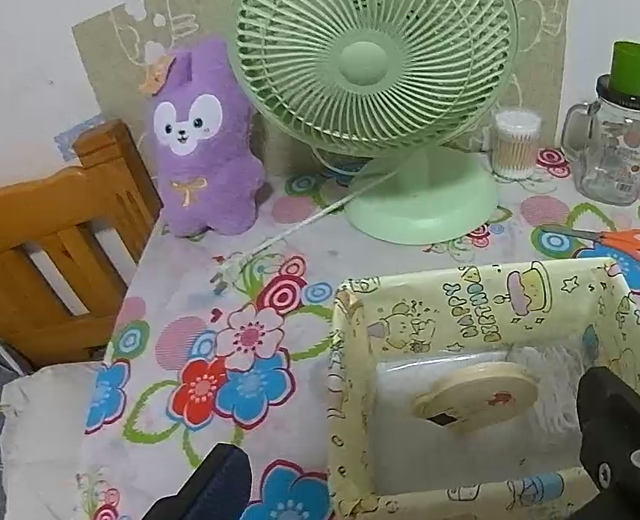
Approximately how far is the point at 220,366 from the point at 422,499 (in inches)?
9.98

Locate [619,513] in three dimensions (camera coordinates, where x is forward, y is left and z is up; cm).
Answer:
(5.2, -4.5, -4.0)

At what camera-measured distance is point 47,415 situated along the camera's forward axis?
482 mm

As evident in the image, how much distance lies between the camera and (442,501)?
18.6 cm

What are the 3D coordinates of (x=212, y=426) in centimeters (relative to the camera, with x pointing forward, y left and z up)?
(35.9, 9.4, -13.3)

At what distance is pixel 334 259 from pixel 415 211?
9.6 cm

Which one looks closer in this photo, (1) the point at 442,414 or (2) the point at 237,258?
(1) the point at 442,414

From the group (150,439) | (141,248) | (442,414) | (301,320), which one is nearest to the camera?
(442,414)

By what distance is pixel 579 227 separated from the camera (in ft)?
1.409

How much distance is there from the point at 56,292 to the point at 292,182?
1.691ft

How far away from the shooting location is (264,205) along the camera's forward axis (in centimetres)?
56.8

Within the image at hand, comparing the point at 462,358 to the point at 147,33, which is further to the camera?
the point at 147,33

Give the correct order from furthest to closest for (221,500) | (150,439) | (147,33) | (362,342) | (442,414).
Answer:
1. (147,33)
2. (150,439)
3. (362,342)
4. (442,414)
5. (221,500)

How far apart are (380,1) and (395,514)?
11.67 inches

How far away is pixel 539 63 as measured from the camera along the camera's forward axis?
0.484 meters

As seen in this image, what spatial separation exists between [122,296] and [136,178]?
24.3 centimetres

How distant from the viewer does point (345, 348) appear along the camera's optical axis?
272mm

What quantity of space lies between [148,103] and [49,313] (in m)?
0.500

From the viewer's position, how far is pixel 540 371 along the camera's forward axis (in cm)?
30.0

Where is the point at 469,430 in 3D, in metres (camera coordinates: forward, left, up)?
(0.291, -0.101, -0.118)

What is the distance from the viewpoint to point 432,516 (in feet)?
0.615

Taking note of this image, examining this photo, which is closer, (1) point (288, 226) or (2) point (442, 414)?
(2) point (442, 414)

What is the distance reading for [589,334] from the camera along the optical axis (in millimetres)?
294
